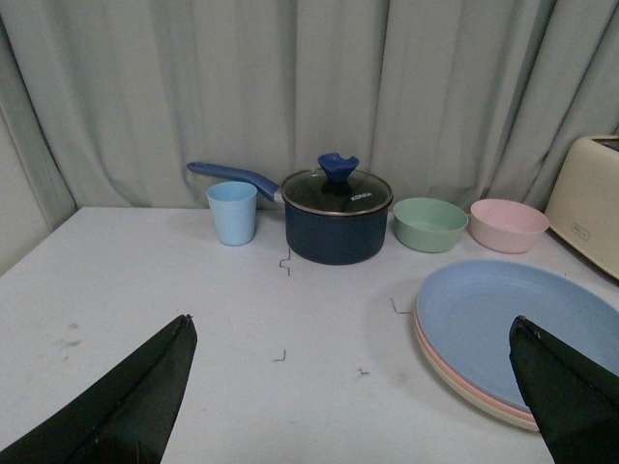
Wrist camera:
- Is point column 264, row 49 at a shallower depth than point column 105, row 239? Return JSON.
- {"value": true}
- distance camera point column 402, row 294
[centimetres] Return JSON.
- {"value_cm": 51.8}
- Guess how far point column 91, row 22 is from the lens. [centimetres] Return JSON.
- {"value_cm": 52.1}
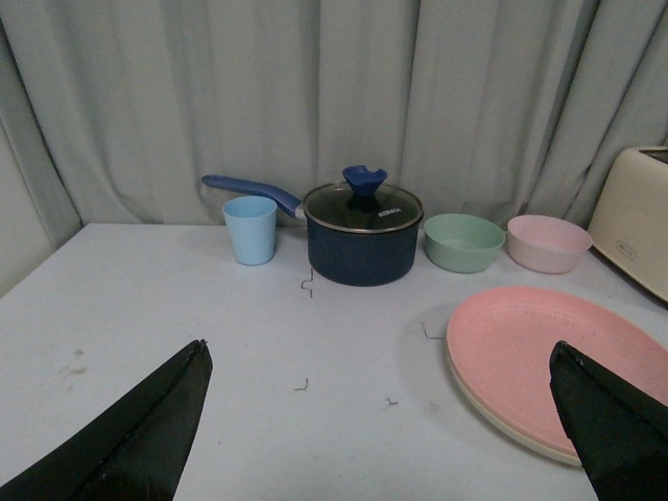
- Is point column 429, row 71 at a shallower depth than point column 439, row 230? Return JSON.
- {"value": true}
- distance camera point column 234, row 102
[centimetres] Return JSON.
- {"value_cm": 56.9}
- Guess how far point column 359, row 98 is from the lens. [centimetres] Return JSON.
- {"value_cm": 56.8}
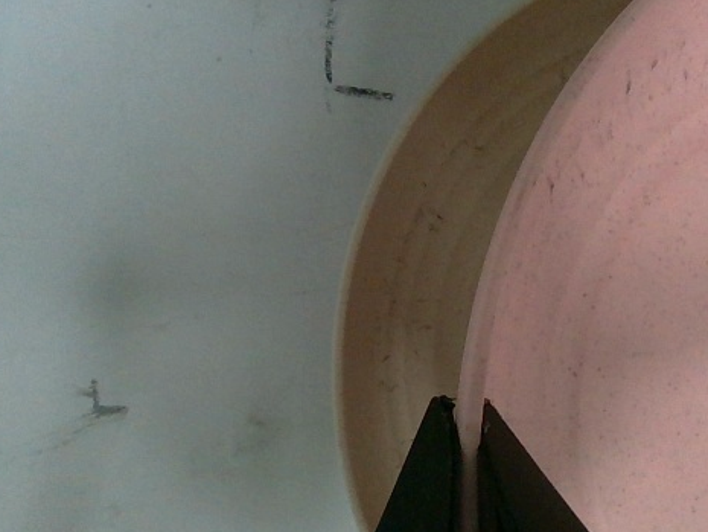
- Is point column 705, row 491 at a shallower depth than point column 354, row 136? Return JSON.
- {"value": true}
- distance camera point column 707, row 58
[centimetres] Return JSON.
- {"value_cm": 12.8}
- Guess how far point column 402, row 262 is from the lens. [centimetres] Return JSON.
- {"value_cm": 15.4}
